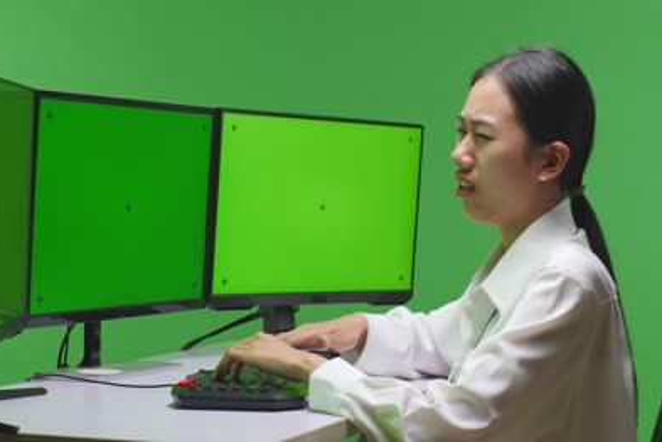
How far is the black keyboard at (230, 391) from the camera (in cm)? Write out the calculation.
Edges: (171, 389), (307, 389)
Real size ≈ 19.9 cm
Size in pixels = 307 − 171 = 136 px
Focal length ≈ 1120 px
Distance from the camera = focal length × real size / size in pixels = 1120 × 19.9 / 136 = 163.9 cm
